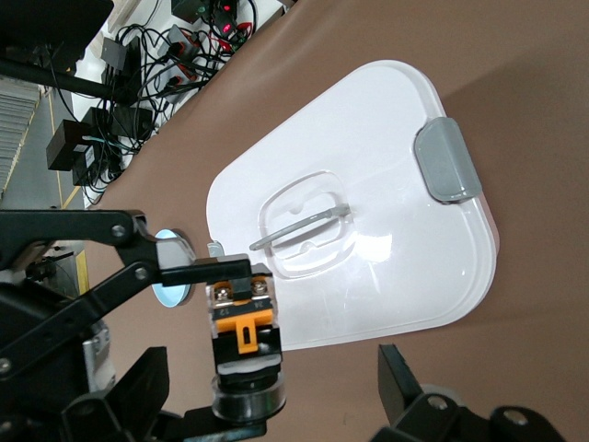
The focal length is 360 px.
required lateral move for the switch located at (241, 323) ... Left
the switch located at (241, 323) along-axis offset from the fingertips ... 0.6 cm
